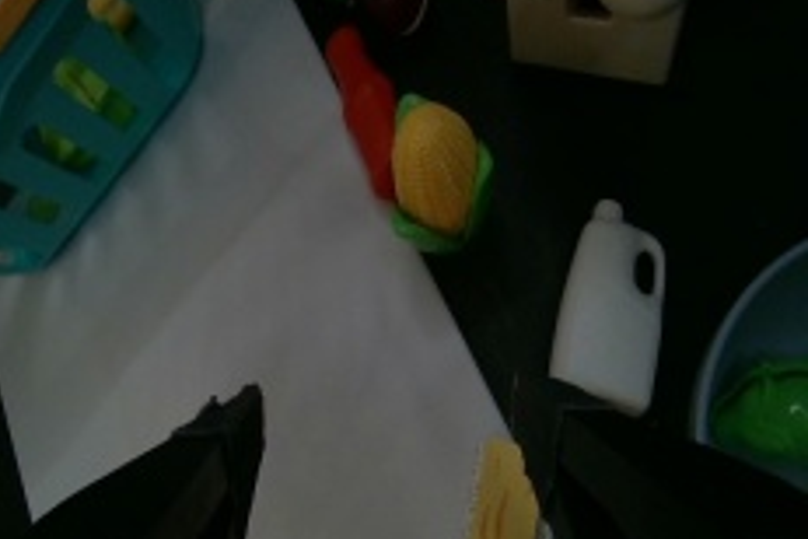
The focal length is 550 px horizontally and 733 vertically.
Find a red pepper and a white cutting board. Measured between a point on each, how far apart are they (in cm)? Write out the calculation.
Red pepper: at (362, 89), depth ≈ 29.5 cm
White cutting board: at (246, 365), depth ≈ 32.4 cm
Gap in the image plane ≈ 13.1 cm
Depth gap = 32.4 − 29.5 = 2.9 cm
Distance = √(gap in the image plane² + depth gap²) = √(13.1² + 2.9²) = 13.4 cm
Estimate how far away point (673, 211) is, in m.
0.272
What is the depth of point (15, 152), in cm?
29.4
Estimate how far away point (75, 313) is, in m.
0.367
